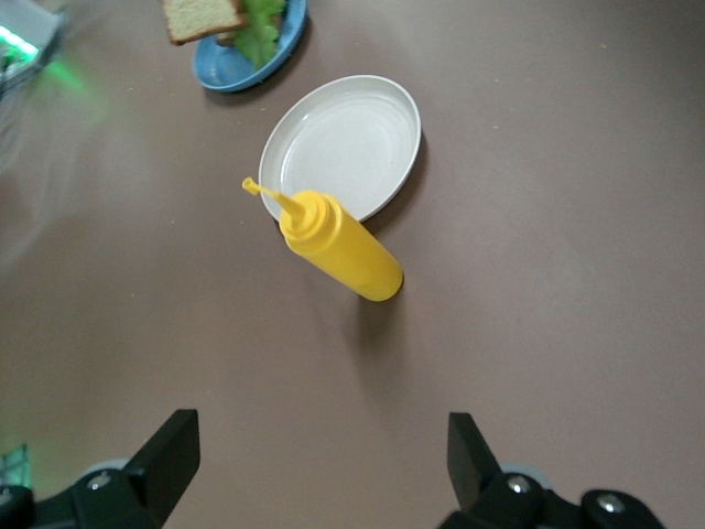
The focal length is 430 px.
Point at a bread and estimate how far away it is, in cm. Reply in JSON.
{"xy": [192, 19], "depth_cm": 56.8}
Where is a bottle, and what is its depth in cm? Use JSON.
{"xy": [320, 230], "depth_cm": 28.5}
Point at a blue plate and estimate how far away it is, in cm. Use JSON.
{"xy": [221, 68], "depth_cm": 65.0}
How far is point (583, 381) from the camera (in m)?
0.317
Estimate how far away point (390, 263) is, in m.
0.381
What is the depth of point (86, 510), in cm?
9.6
